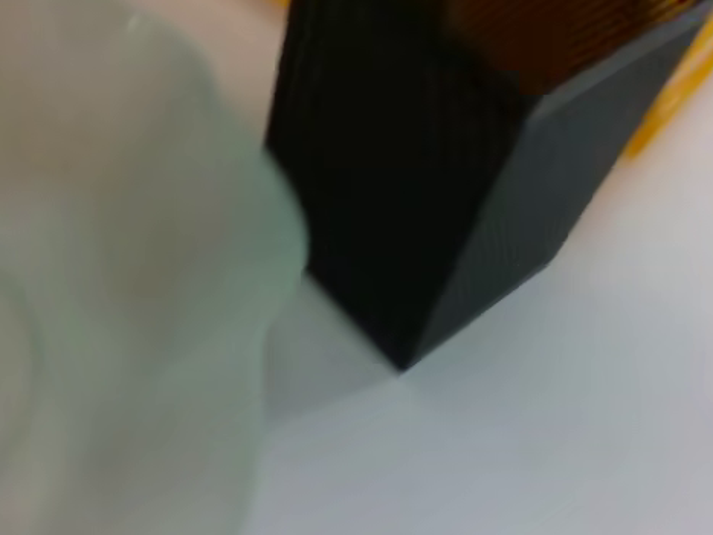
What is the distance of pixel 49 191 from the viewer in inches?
11.06

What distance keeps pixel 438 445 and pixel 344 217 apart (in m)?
0.070

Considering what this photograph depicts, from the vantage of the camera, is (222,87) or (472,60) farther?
(222,87)

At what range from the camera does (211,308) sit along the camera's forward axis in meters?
0.238

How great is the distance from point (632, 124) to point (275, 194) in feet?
0.317

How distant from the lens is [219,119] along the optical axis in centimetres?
24.7

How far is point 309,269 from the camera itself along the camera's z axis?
287 mm

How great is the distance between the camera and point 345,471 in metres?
0.257

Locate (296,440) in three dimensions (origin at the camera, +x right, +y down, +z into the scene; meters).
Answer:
(-0.017, 0.048, 0.259)

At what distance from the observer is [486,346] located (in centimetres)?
28.9

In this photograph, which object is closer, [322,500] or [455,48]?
[455,48]

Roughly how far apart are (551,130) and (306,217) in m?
0.090

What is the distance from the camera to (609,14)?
9.62 inches

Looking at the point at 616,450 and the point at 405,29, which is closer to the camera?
the point at 405,29

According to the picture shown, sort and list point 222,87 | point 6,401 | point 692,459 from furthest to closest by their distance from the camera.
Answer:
point 222,87
point 692,459
point 6,401

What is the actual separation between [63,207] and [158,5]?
105mm

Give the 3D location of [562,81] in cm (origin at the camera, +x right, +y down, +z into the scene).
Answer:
(4.3, -3.9, 19.9)

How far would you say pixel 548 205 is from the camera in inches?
9.92

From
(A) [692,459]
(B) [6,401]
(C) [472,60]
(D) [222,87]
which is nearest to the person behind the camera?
(C) [472,60]

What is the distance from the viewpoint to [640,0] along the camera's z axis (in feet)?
0.780

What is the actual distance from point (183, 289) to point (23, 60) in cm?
8.6

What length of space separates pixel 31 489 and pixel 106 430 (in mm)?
23

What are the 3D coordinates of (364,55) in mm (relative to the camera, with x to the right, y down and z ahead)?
(2, -51, 221)
